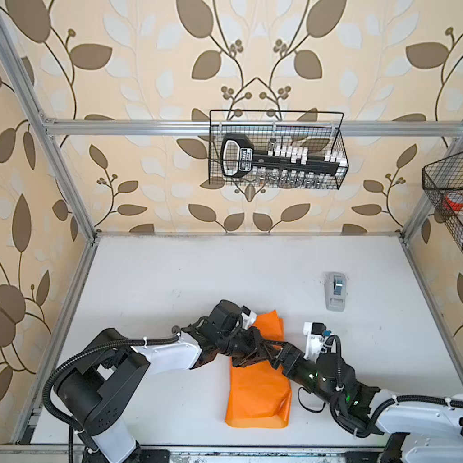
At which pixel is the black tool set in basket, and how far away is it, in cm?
(239, 156), 84.9 cm
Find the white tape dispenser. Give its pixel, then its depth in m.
(335, 282), 1.026 m
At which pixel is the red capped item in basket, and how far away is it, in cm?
(455, 200), 88.8 cm
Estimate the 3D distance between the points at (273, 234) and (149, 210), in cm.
46.4
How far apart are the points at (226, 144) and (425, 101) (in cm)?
55.2
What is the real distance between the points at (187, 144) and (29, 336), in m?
0.695
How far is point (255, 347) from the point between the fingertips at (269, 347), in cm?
7.7
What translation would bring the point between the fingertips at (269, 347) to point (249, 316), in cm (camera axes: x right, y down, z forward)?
-4.7, -7.1, 3.4
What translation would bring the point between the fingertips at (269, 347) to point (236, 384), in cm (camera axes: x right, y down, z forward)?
-8.1, 8.7, -1.3
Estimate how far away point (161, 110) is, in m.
0.915
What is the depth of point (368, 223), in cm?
122.1
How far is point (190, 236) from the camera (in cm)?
122.4
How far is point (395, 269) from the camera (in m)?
1.138
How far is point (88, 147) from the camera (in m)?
1.000
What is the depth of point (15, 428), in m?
0.860
